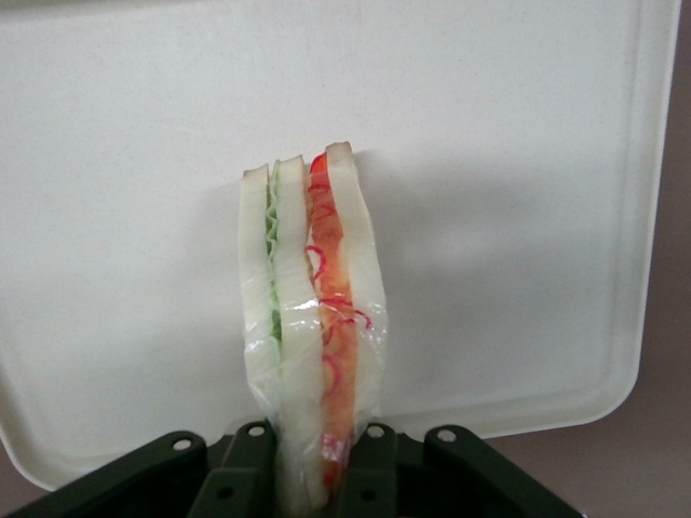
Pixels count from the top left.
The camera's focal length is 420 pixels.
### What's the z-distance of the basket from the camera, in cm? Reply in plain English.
I can't spot any basket.

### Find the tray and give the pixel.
(518, 216)

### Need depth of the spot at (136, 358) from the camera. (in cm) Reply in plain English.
That's 24.1 centimeters.

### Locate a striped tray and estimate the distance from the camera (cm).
The camera can't see the striped tray from here.

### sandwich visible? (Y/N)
Y

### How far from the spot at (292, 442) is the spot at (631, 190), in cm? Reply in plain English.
Looks like 22.3 centimeters.

